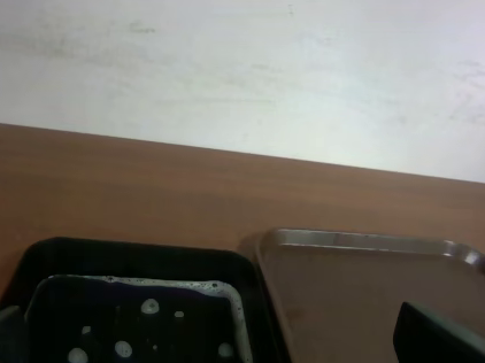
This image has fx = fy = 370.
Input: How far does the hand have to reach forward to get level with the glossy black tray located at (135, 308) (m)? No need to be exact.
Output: 0.16 m
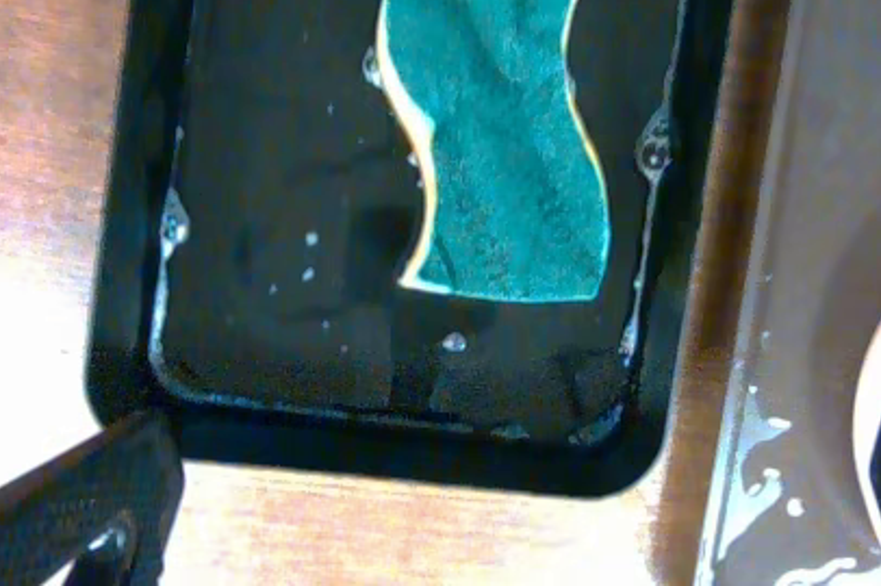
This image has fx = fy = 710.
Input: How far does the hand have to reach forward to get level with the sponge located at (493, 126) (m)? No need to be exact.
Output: 0.17 m
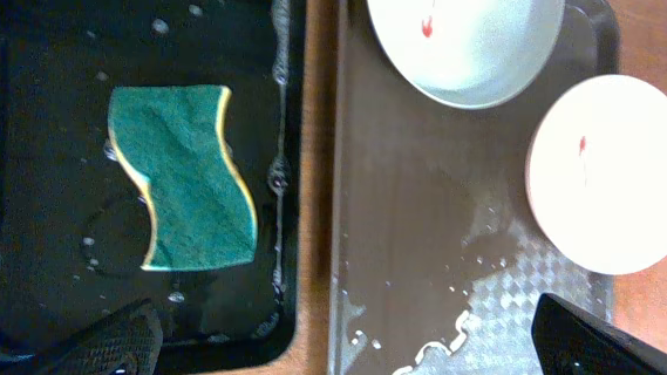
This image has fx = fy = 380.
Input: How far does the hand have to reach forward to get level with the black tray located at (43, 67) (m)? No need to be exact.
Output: 0.17 m
